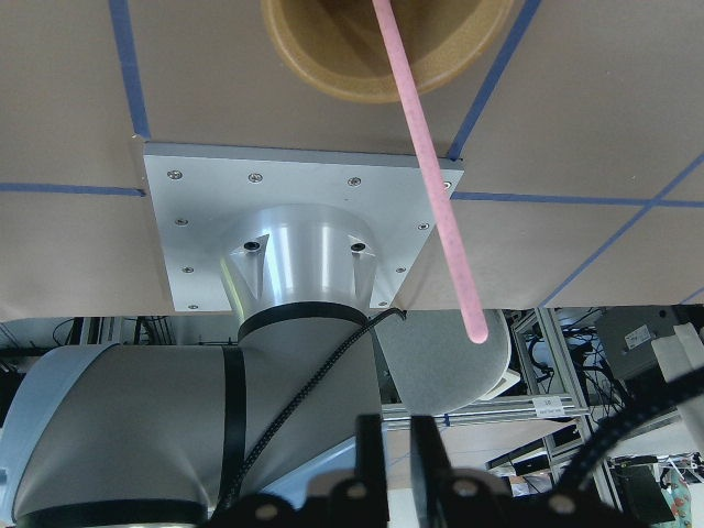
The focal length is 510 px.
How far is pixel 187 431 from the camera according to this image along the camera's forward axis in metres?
0.331

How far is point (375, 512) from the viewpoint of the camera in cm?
10.6

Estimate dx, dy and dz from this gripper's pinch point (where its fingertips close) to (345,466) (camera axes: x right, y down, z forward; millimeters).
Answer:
(-19, 83, 192)

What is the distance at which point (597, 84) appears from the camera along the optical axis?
36.9 centimetres

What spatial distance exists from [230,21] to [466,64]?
6.82 inches

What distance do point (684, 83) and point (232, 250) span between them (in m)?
0.381

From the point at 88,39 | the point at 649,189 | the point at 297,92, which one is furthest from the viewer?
the point at 649,189

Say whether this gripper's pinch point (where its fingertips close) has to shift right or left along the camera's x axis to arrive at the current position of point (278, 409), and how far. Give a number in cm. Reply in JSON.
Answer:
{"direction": "left", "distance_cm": 6.7}

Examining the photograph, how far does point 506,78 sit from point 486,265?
275 millimetres

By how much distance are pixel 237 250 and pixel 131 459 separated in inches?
7.40

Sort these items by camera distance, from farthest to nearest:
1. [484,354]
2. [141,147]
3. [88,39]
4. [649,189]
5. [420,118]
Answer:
[484,354]
[649,189]
[141,147]
[88,39]
[420,118]

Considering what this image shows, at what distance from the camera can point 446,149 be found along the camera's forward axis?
0.412 metres

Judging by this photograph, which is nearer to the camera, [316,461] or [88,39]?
[88,39]

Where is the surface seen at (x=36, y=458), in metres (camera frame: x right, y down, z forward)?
(-0.190, 0.117, 0.299)

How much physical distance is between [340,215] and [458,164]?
11.0cm

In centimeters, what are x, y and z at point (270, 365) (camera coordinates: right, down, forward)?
(-6.7, 8.0, 38.8)

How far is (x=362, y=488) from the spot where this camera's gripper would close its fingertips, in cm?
4.9

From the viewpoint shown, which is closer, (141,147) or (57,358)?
(57,358)

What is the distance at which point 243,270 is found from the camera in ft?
1.435

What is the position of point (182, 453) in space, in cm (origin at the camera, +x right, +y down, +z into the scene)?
(-11.3, 12.4, 32.5)

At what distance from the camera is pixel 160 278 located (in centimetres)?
53.4

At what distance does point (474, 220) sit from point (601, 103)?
15.9cm

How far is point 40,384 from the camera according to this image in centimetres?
32.7

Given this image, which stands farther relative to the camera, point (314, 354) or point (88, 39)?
point (314, 354)

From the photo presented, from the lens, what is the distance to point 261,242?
1.421 feet

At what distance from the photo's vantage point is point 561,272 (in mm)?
631

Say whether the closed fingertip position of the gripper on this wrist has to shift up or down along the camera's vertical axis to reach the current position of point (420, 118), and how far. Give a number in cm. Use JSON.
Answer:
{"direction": "up", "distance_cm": 10.9}
